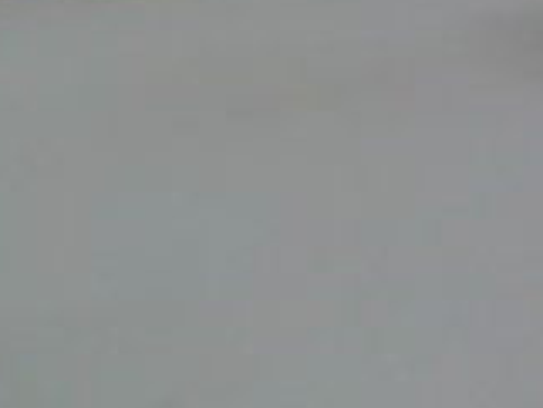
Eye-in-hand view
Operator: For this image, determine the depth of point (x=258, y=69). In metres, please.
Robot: 0.352 m
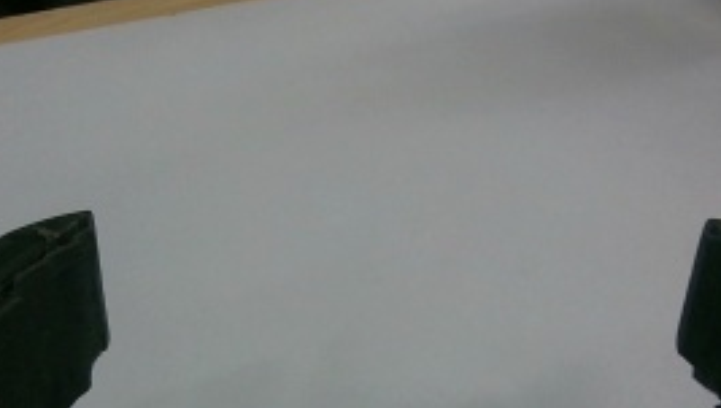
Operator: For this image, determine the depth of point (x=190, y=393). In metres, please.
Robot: 0.180 m
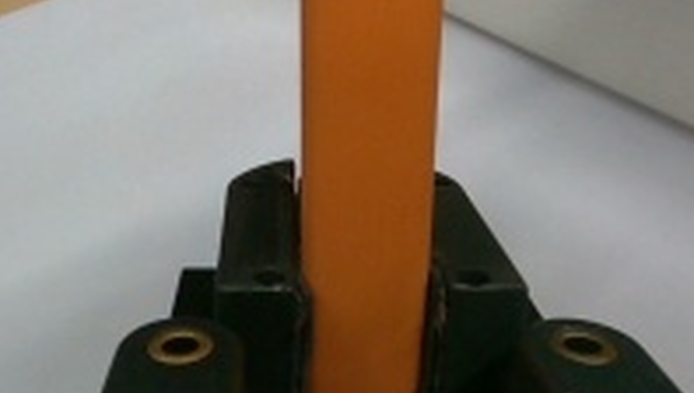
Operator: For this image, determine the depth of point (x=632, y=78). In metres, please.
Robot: 0.327 m
